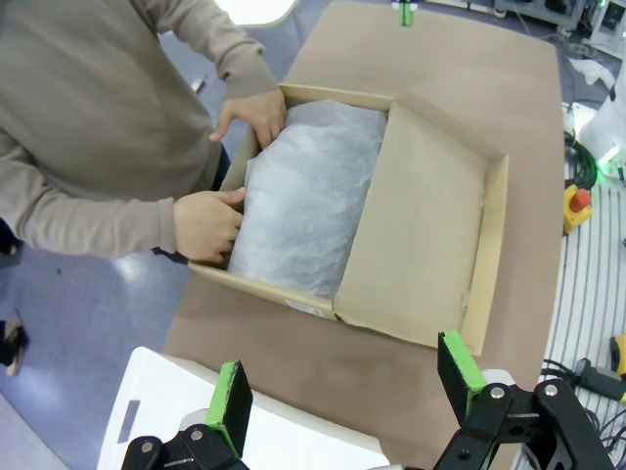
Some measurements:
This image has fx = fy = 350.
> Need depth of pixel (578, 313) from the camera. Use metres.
0.573 metres
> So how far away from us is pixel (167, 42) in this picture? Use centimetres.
219.6 centimetres
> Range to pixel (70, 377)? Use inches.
62.8 inches
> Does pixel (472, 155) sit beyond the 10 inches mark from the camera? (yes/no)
yes
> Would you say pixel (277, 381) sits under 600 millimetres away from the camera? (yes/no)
yes
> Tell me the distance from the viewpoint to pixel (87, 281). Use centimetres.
176.4 centimetres
